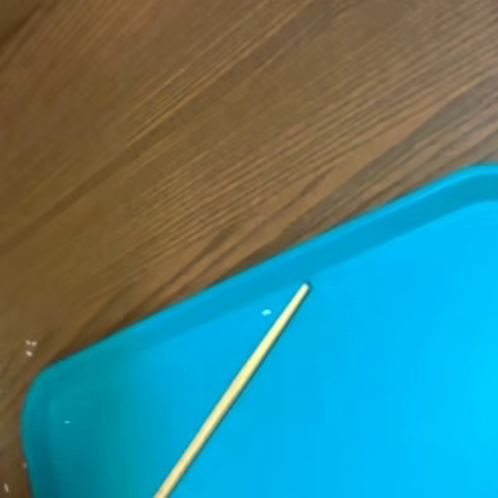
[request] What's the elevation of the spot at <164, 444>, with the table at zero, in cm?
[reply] 0.0 cm.
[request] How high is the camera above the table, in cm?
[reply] 34.1 cm.
